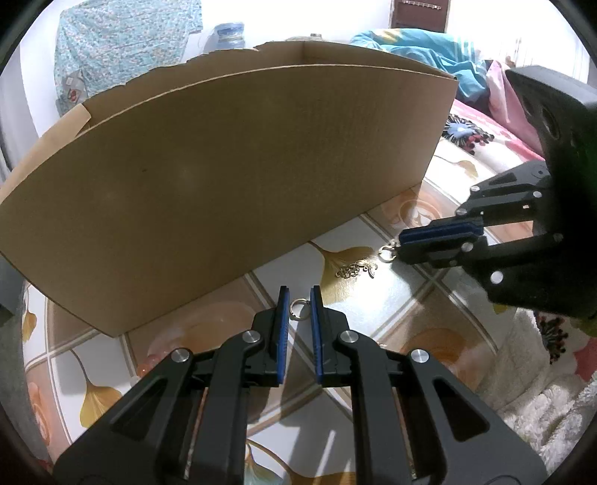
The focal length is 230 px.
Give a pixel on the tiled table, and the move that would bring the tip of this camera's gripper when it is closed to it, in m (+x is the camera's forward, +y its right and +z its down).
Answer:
(391, 298), offset (0.001, 0.057, 0.003)

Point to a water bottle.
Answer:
[228,35]

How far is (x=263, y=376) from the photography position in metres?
0.07

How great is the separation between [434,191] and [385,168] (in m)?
0.09

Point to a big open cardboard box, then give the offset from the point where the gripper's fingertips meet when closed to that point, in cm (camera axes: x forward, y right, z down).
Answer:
(231,179), offset (-4.8, -2.6, -5.7)

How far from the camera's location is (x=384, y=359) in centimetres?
6.5

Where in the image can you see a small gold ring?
[298,308]

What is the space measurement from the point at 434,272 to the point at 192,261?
0.15m

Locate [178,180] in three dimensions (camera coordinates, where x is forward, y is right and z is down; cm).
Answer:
(6.9, -4.2, -1.9)

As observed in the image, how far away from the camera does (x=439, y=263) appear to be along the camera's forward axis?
0.394ft

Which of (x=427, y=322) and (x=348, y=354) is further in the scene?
(x=427, y=322)

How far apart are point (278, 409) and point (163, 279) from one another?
0.09 m

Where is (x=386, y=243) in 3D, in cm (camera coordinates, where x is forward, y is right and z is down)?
(15.9, 6.2, 0.4)

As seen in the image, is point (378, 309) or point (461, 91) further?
point (461, 91)

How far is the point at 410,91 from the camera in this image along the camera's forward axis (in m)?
0.10

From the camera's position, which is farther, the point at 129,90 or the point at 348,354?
the point at 129,90

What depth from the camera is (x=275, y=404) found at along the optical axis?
0.09 meters

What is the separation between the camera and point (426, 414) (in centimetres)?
4.1

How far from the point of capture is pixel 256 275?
0.14 m

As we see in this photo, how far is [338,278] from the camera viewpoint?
5.54 inches

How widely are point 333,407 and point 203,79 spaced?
0.32 metres
